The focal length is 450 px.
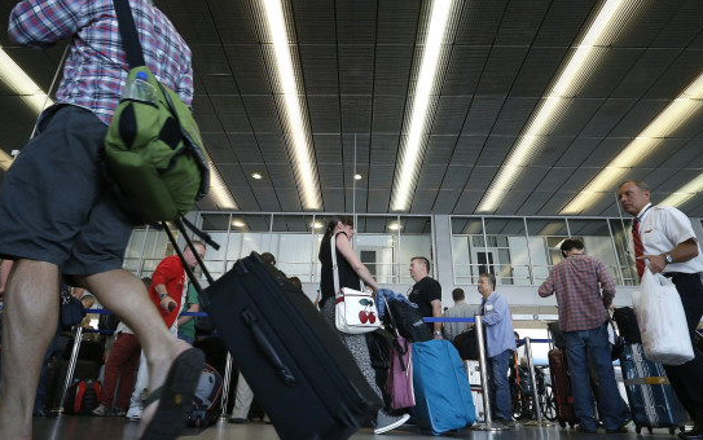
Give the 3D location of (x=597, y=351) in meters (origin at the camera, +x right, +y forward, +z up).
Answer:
(2.07, 3.90, -1.10)

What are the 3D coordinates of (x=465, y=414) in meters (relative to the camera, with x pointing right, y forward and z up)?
(0.78, 3.19, -1.33)

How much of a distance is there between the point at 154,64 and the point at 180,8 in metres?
4.85

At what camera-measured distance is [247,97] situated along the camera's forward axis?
24.2 ft

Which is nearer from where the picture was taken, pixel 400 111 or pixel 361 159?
pixel 400 111

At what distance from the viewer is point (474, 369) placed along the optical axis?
308 inches

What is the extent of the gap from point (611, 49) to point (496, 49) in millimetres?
1595

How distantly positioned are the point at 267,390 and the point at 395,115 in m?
7.05

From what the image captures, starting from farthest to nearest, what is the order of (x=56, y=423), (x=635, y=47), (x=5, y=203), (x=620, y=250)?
(x=620, y=250)
(x=635, y=47)
(x=56, y=423)
(x=5, y=203)

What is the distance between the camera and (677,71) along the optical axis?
669 cm

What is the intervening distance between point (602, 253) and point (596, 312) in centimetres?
1130

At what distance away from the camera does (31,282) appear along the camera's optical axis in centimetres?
114

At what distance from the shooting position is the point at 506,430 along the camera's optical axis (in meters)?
3.58

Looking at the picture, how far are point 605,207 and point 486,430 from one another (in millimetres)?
10776

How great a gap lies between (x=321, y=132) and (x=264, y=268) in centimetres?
730

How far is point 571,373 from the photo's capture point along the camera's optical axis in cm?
390

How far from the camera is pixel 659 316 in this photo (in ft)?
7.63

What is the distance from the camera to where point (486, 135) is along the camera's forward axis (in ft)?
28.0

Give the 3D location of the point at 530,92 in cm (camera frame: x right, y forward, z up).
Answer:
(285, 717, 205)

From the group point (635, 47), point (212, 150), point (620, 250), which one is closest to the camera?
point (635, 47)

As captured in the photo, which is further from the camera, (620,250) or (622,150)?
(620,250)

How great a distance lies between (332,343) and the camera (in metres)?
1.38
